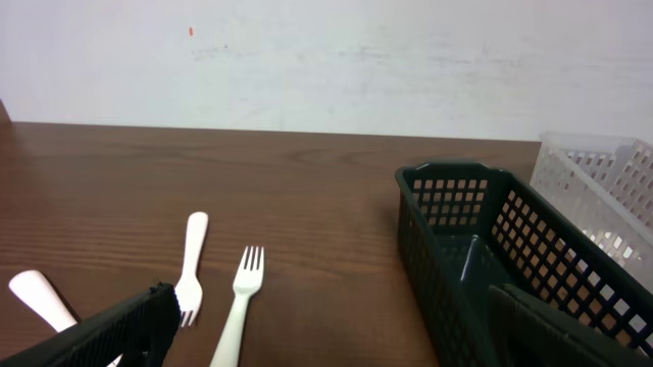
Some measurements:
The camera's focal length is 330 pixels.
[request] If a line-scan sensor read this frame column by column starting from the right edge, which would it capture first, the utensil handle at pixel (x=31, y=286) or the fork at pixel (x=189, y=289)?
1: the utensil handle 2: the fork
[reply] 2
[request] If a person described the white handle at pixel (x=198, y=219) as being to the left of the utensil handle at pixel (x=31, y=286) here, did they make an error?
1: yes 2: no
[reply] 1
[request] If they were exactly equal in size, which would fill more of the frame: the long handle at pixel (x=228, y=351) or the white handle at pixel (x=198, y=219)?
1: the long handle 2: the white handle
[reply] 1
[request] Taking image rows numbered from the bottom, is the row of the fork at pixel (x=189, y=289) minus the row of the white handle at pixel (x=198, y=219) positive or negative?
1: negative 2: positive
[reply] 1
[request] Turning the photo 90 degrees so its left edge becomes the bottom, would the long handle at pixel (x=228, y=351) be above or below the gripper?
1: above 2: below
[reply] 2
